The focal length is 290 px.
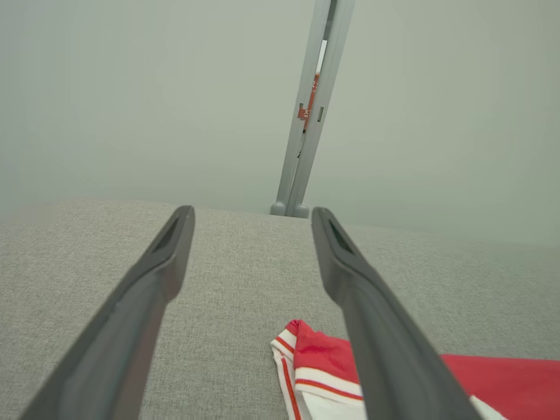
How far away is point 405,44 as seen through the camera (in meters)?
0.634

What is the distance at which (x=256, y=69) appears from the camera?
0.608 m

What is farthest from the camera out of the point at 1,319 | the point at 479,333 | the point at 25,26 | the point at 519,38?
the point at 519,38

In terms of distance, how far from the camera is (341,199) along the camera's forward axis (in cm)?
80.2

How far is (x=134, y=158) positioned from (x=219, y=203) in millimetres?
240

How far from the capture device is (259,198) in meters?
0.765

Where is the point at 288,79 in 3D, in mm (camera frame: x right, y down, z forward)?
(19, -289, 630)

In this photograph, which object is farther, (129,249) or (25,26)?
(25,26)

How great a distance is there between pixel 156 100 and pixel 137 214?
345 millimetres

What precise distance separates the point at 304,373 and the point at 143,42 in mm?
645

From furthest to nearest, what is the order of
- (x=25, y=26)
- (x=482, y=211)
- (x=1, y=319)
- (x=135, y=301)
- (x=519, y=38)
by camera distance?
(x=482, y=211), (x=519, y=38), (x=25, y=26), (x=1, y=319), (x=135, y=301)

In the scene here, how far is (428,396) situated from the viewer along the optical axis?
54mm

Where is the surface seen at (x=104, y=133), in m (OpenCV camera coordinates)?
(-0.409, -0.179, 0.617)

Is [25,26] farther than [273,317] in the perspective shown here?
Yes

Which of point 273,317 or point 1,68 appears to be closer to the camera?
point 273,317

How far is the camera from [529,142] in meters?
0.802

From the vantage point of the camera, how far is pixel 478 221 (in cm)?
90.8

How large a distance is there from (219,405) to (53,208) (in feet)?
1.131

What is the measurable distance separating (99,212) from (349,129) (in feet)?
1.882

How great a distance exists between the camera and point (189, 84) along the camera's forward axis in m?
0.599

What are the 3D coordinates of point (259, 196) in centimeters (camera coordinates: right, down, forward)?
(-5.3, -3.5, 76.3)

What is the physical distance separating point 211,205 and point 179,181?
0.104 meters

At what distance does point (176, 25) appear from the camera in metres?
0.540
